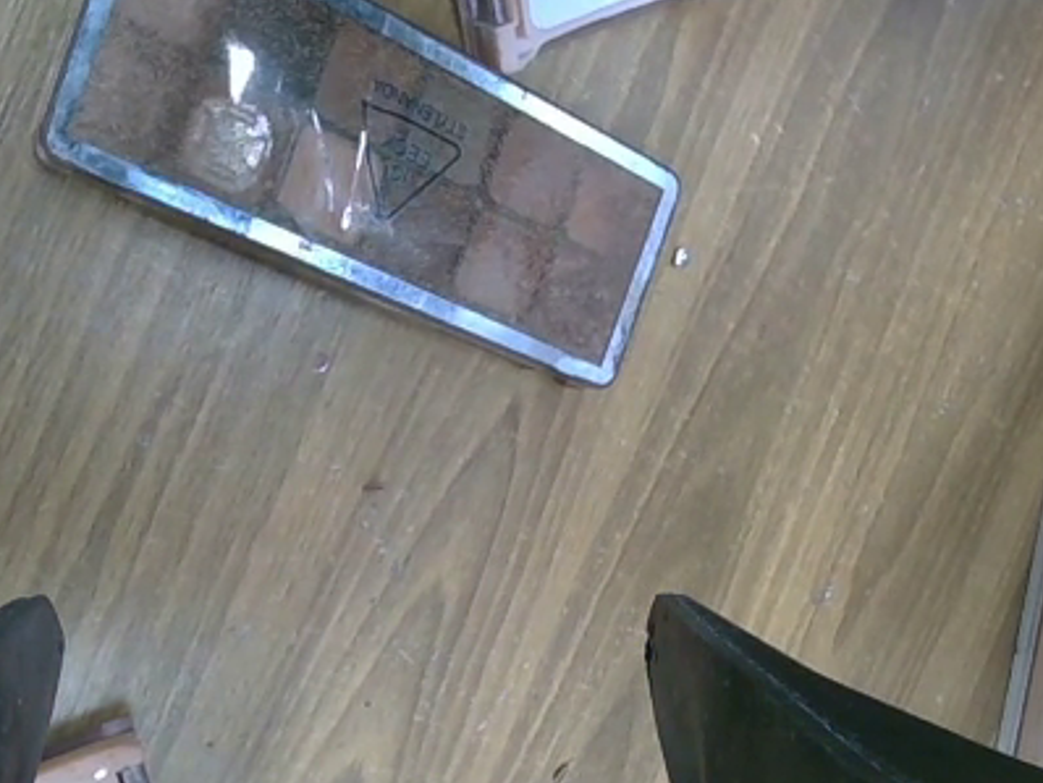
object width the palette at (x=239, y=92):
5.1 cm
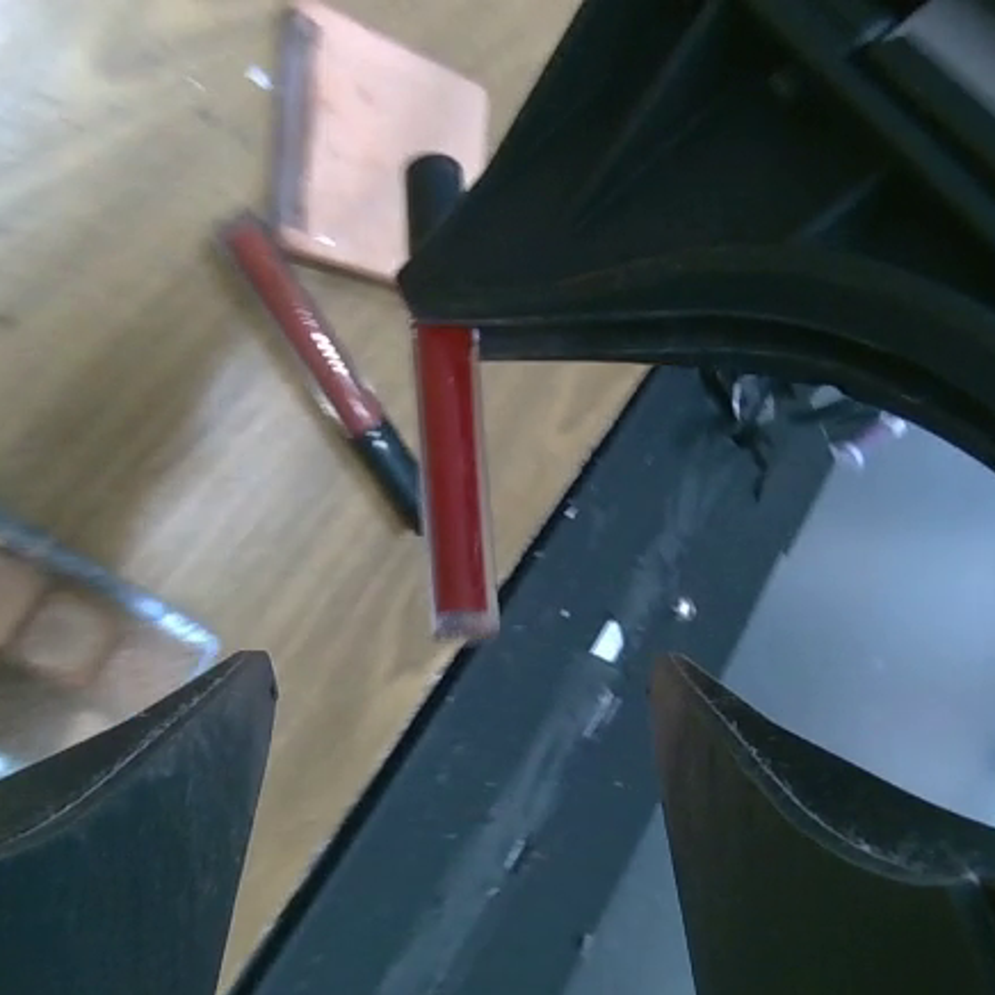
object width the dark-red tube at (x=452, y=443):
1.2 cm
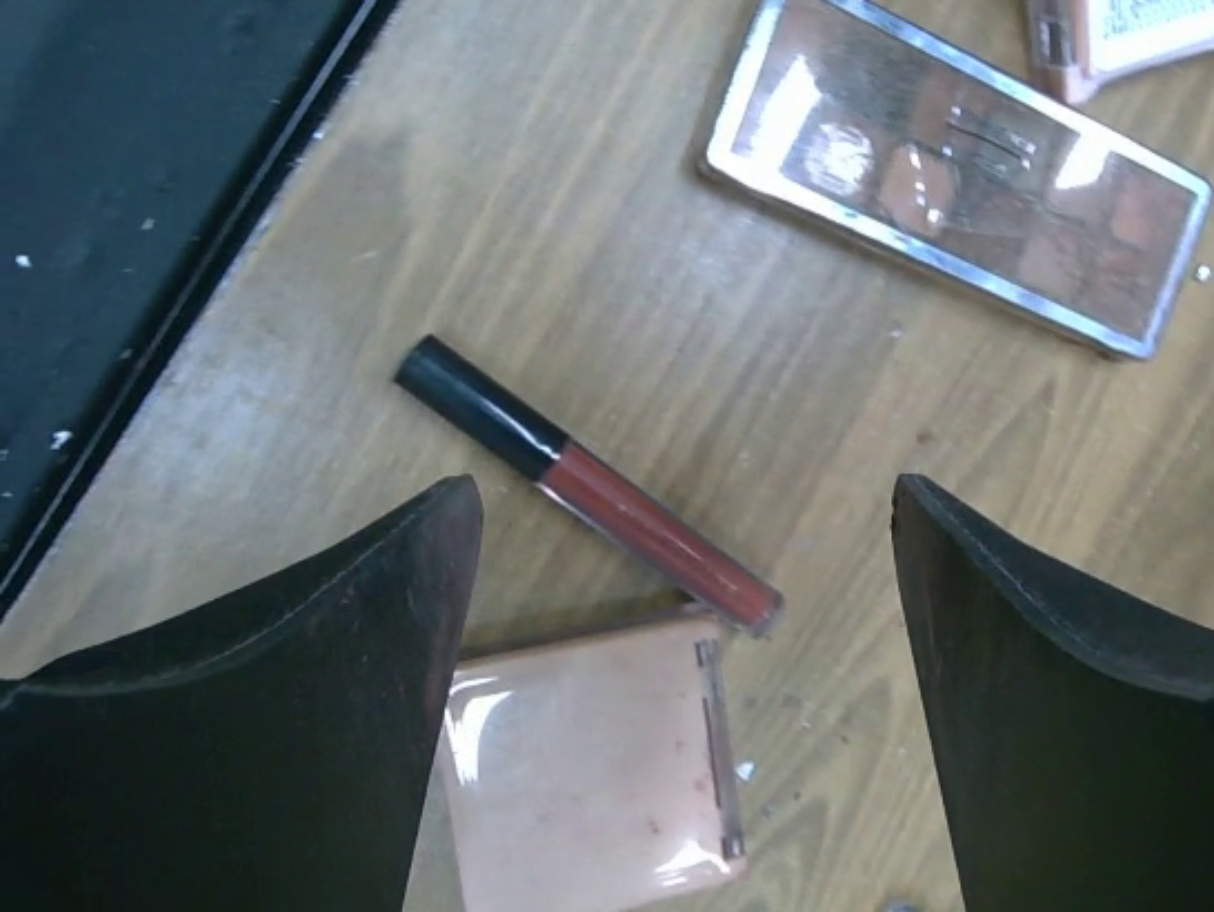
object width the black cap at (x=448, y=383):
1.2 cm
